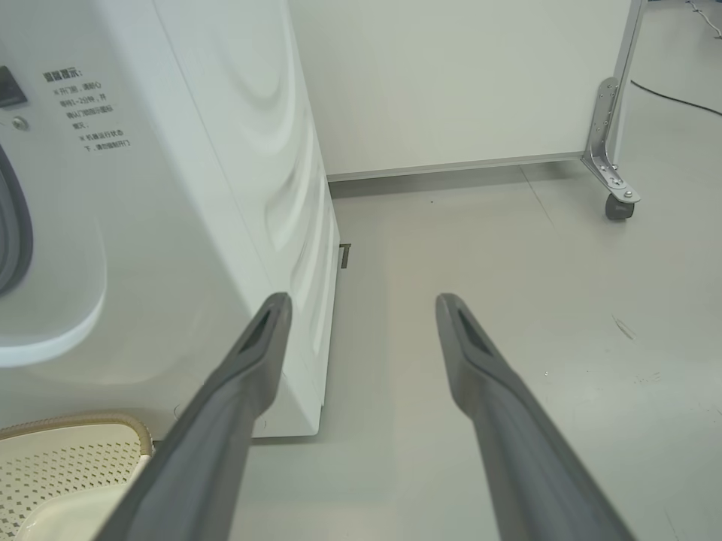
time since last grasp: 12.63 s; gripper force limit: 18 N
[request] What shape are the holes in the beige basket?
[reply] The holes are small and round.
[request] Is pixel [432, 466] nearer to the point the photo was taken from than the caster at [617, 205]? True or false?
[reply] true
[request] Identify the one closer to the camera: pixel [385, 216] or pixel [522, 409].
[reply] pixel [522, 409]
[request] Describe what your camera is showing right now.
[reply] Two grey gripper fingers reach over a pale grey floor, with a white front-loading machine and a beige perforated basket on the left and a white panel on a wheeled metal stand at the back.
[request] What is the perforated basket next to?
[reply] It is next to the white machine, in front of it.
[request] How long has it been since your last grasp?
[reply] 12.63 s
